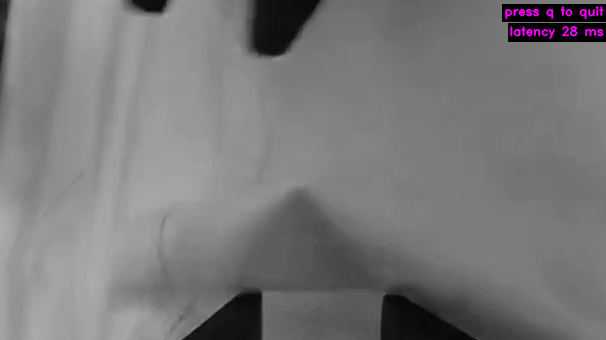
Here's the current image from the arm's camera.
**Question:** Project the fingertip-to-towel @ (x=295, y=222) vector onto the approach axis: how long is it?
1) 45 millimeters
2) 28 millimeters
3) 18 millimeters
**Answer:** 3) 18 millimeters

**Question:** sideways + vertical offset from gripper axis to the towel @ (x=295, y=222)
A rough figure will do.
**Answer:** left by 7 millimeters / up by 16 millimeters

